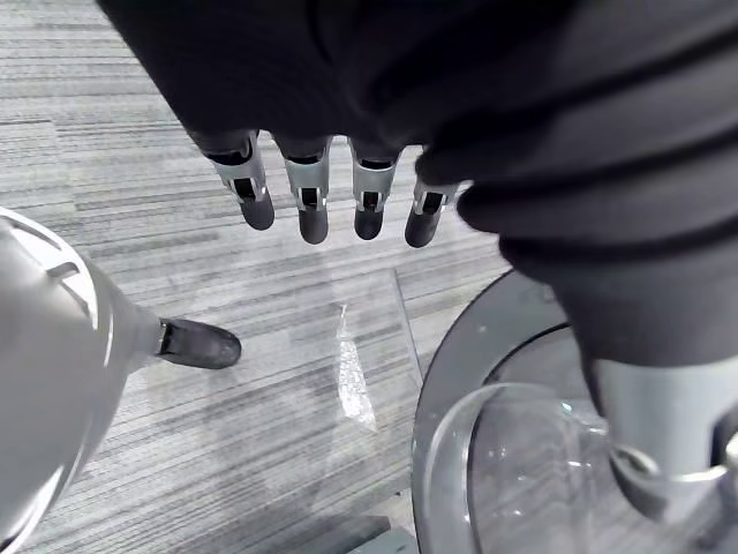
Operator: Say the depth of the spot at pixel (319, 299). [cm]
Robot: 62.0 cm
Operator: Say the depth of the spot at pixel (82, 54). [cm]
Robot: 51.5 cm
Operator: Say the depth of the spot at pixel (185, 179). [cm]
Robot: 55.3 cm
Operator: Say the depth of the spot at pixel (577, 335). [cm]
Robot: 5.9 cm
